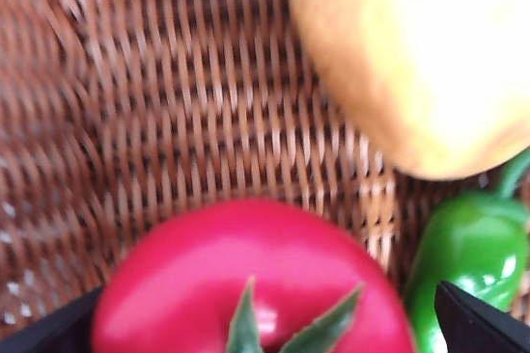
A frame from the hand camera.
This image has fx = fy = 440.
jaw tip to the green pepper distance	5.9 cm
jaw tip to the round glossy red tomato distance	3.2 cm
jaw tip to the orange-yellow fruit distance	7.4 cm
